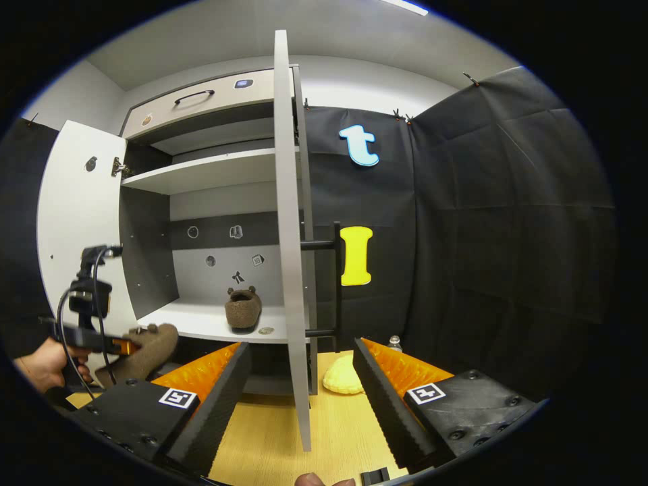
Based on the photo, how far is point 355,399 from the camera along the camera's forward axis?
0.525 m

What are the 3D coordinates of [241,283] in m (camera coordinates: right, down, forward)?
(-0.286, 0.160, 0.703)

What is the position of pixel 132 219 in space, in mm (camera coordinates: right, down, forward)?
(-539, -84, 435)

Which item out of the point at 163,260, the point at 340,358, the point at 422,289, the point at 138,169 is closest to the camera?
the point at 138,169

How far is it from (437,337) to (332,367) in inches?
24.86

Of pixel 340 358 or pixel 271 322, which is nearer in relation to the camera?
pixel 271 322

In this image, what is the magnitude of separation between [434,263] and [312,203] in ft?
2.311

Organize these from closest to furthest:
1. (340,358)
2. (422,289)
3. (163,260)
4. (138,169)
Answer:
(138,169) → (163,260) → (340,358) → (422,289)

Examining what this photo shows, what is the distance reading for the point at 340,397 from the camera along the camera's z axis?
1.769ft

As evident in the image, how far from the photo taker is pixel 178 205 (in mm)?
658

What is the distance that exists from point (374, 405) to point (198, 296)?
2.609 feet

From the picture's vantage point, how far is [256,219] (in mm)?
695

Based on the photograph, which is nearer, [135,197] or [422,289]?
[135,197]

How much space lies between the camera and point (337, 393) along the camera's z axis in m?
0.566

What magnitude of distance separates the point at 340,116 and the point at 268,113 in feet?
2.621

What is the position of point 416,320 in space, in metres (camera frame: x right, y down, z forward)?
(0.544, 0.491, 1.090)

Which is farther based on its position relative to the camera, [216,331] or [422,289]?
[422,289]

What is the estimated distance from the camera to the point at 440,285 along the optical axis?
0.956 m

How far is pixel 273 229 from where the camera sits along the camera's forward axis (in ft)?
2.304

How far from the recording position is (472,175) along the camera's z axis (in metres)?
0.733

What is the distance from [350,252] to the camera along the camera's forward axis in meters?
1.078

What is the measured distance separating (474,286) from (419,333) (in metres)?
0.486

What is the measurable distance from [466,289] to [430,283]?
23.6 centimetres
